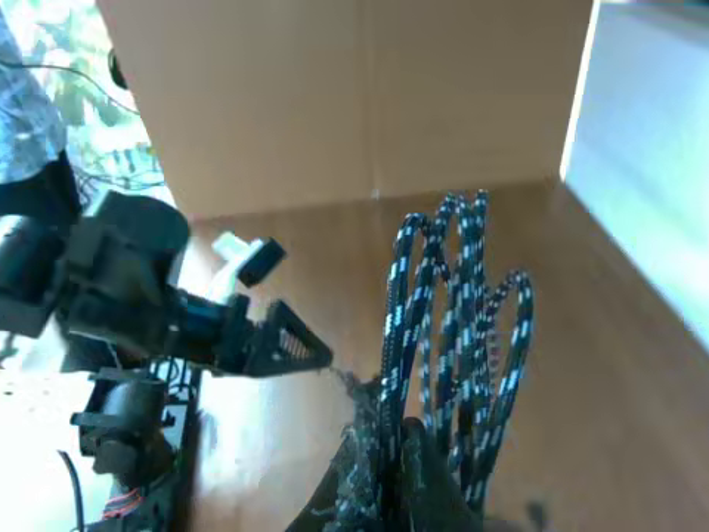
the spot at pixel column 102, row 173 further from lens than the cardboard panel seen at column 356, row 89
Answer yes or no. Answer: Yes.
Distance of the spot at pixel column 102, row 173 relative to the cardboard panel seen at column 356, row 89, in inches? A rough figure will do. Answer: 81 in.
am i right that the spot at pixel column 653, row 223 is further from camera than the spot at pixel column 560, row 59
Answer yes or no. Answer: No.
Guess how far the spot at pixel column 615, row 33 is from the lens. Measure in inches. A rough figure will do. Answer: 30 in.
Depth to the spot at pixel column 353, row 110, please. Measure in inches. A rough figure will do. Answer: 35 in.
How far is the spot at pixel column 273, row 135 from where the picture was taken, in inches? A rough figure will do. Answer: 35 in.
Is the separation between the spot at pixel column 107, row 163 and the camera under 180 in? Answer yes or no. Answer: Yes.
